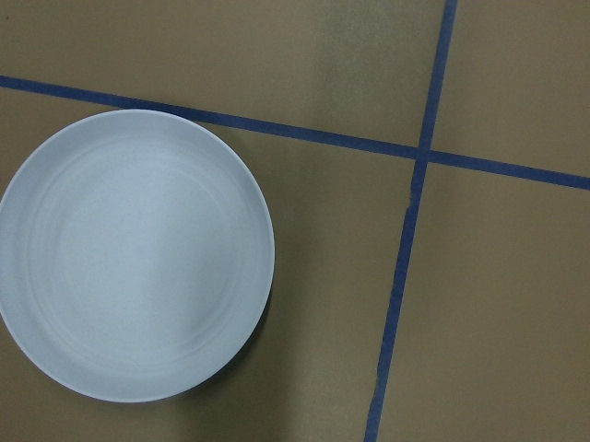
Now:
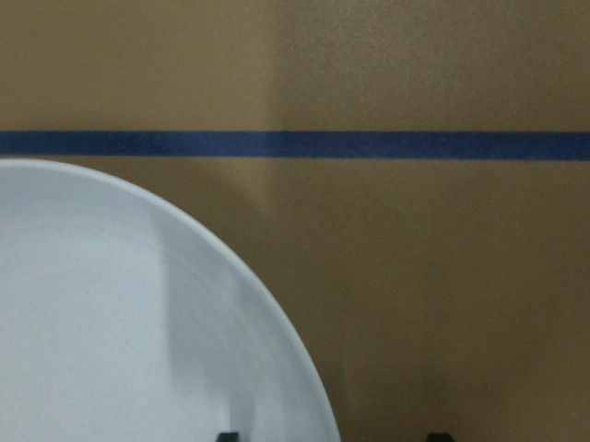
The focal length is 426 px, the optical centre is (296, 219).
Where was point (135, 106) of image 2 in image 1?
[203, 99]
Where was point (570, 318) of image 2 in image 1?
[375, 219]
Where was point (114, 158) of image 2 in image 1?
[189, 121]
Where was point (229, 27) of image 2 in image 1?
[253, 73]
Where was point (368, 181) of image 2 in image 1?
[302, 149]
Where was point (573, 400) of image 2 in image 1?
[372, 254]
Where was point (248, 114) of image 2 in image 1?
[255, 112]
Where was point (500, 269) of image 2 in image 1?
[350, 195]
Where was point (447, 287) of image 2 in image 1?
[328, 200]
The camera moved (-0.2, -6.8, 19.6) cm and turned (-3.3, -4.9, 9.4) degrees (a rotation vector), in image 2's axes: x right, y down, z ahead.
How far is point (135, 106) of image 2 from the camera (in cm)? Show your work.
Same point in image 1: (203, 99)
Lens distortion: small
Corrected for the turn = (203, 99) rotated by (3.3, 4.9, -9.4) degrees = (219, 88)
Parallax in x = 219 - 135 = 84 px
Pixels from centre = 219 - 296 = -77 px
Depth = (focal length * move right - pixels from centre * move ahead) / parallax = (426 * (-0.2) - (-77) * 19.6) / 84 = (-85.2 - (-1509.2)) / 84 = 1424 / 84 = 17.0 cm
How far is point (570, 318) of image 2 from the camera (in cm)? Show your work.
Same point in image 1: (375, 219)
Lens distortion: small
Corrected for the turn = (375, 219) rotated by (3.3, 4.9, -9.4) degrees = (410, 178)
Parallax in x = 410 - 570 = -160 px
Pixels from centre = 410 - 296 = 114 px
Depth = (focal length * move right - pixels from centre * move ahead) / parallax = (426 * (-0.2) - 114 * 19.6) / (-160) = (-85.2 - 2234.4) / (-160) = -2319.6 / (-160) = 14.5 cm
